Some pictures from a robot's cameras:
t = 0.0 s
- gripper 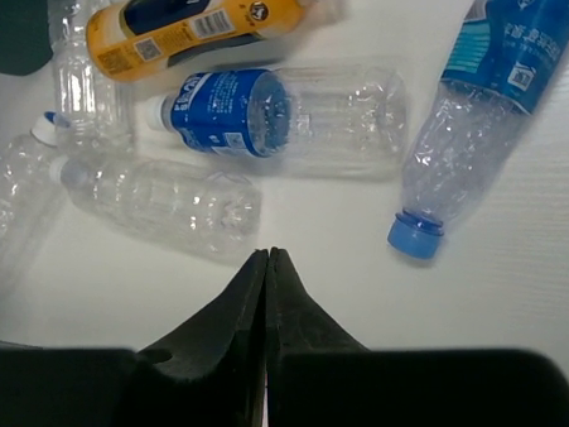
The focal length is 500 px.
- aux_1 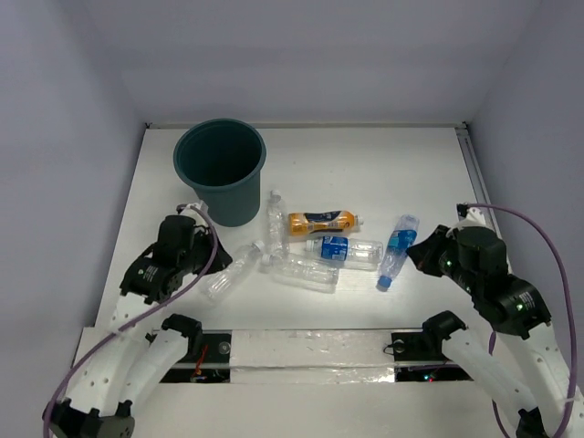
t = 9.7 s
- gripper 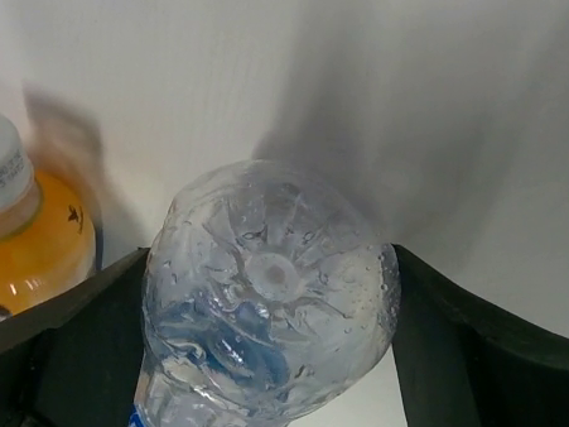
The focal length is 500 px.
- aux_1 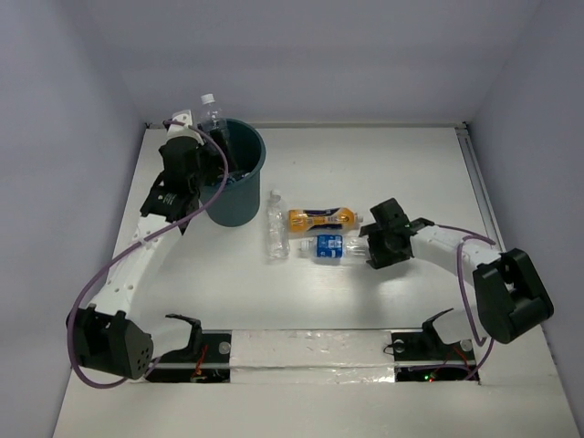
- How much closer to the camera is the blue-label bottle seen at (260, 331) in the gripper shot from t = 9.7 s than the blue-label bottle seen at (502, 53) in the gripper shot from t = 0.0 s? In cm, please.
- 15.9 cm
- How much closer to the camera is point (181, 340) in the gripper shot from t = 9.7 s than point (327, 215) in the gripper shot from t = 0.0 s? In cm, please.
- 25.9 cm
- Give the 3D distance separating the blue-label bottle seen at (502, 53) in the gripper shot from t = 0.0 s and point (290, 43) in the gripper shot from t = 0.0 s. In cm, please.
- Around 17.3 cm
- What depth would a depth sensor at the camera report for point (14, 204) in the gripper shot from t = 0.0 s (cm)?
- Around 50.2 cm
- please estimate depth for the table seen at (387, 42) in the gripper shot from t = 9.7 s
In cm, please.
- Around 10.9 cm
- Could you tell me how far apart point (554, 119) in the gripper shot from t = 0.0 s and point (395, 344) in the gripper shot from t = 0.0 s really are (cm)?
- Around 18.2 cm
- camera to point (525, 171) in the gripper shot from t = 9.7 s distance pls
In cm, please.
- Around 11.8 cm
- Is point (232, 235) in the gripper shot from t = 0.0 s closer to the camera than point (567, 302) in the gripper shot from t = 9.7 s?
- No
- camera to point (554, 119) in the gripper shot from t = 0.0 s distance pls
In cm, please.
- Around 30.4 cm
